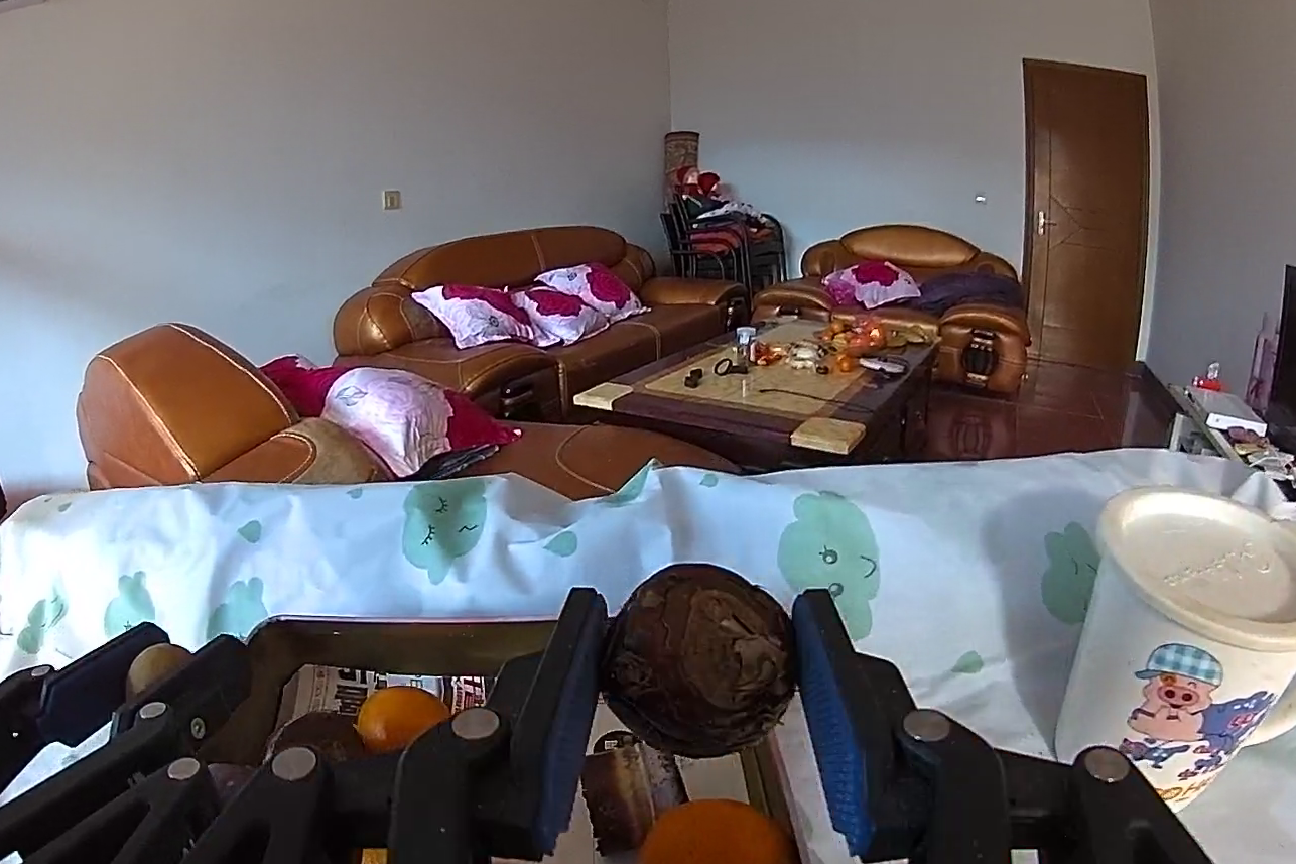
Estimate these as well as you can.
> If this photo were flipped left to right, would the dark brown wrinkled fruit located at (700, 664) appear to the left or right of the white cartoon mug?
right
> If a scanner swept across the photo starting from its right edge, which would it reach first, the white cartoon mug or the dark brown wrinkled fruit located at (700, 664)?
the white cartoon mug
